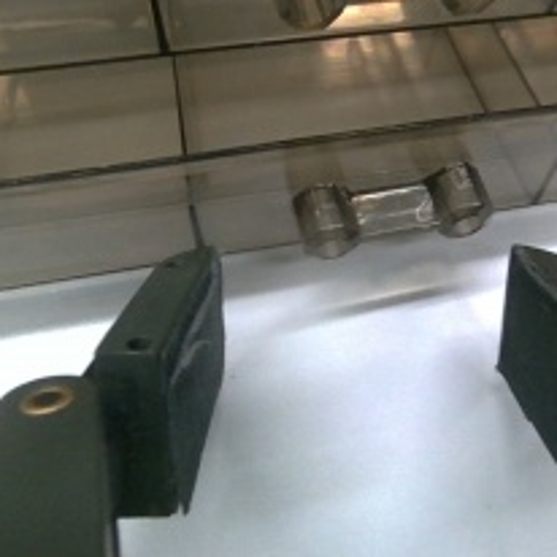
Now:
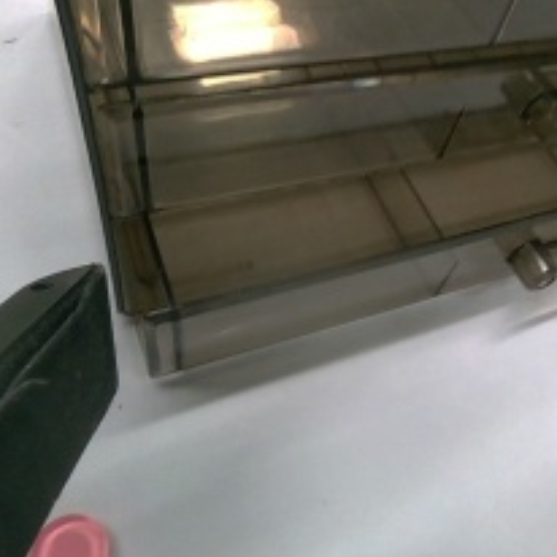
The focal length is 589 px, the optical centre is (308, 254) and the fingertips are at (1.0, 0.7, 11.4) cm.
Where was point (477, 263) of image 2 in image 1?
[251, 213]
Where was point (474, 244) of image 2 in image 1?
[233, 178]
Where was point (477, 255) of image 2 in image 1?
[250, 200]
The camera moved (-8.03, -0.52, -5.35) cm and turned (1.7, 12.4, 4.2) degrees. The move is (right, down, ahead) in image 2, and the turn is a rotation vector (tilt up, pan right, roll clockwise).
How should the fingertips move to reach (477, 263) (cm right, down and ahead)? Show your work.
Match in image 1: (251, 213)
Lens distortion: small
With the camera's turn undone = (251, 213) rotated by (-1.7, -12.4, -4.2) degrees = (115, 238)
Shift in x = 115 - 477 = -362 px
Pixels from centre = 115 - 308 = -193 px
Depth = (focal length * move right - pixels from centre * move ahead) / shift = (589 * (-8.03) - (-193) * (-5.35)) / (-362) = (-4729.67 - 1032.55) / (-362) = -5762.22 / (-362) = 15.9 cm
Right of the camera = (x - centre x) * depth / focal length = (477 - 308) * 15.9 / 589 = 4.6 cm
Down from the camera = (y - centre y) * depth / focal length = (263 - 254) * 15.9 / 589 = 0.2 cm
From the fingertips = (right, down, depth) - fingertips = (4.6, 0.2, 15.9) - (1.0, 0.7, 11.4) = (3.6, -0.5, 4.5) cm
Between the fingers? no
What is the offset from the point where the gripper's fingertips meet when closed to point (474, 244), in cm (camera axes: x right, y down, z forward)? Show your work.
Match in image 1: (233, 178)
Lens distortion: small
With the camera's turn undone = (233, 178) rotated by (-1.7, -12.4, -4.2) degrees = (93, 203)
Shift in x = 93 - 474 = -381 px
Pixels from centre = 93 - 308 = -215 px
Depth = (focal length * move right - pixels from centre * move ahead) / shift = (589 * (-8.03) - (-215) * (-5.35)) / (-381) = (-4729.67 - 1150.25) / (-381) = -5879.92 / (-381) = 15.4 cm
Right of the camera = (x - centre x) * depth / focal length = (474 - 308) * 15.4 / 589 = 4.3 cm
Down from the camera = (y - centre y) * depth / focal length = (244 - 254) * 15.4 / 589 = -0.3 cm
From the fingertips = (right, down, depth) - fingertips = (4.3, -0.3, 15.4) - (1.0, 0.7, 11.4) = (3.3, -1.0, 4.0) cm
Between the fingers? no
